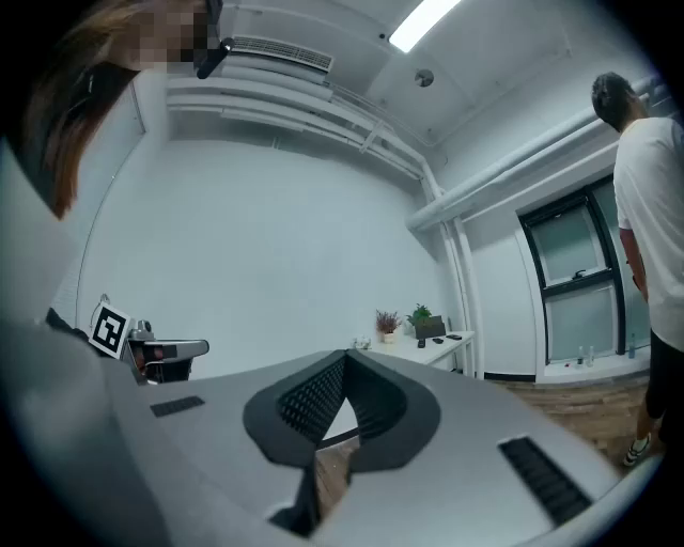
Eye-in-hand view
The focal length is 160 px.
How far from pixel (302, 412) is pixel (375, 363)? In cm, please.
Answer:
About 4.8 centimetres apart.
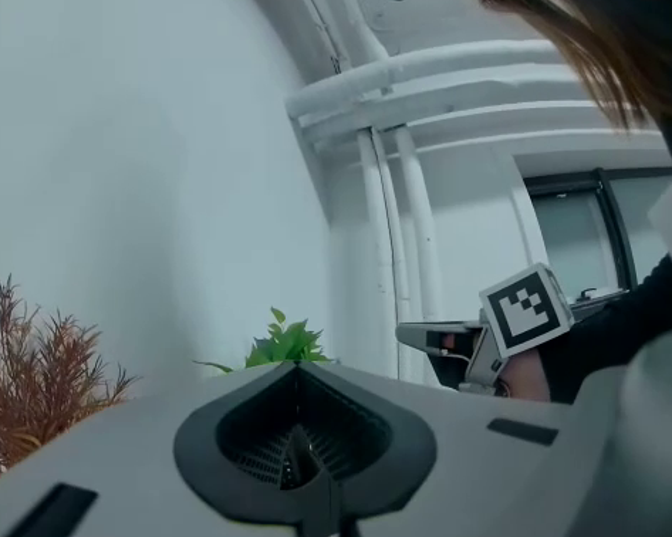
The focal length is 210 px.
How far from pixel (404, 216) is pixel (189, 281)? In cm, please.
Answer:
About 96.5 centimetres apart.
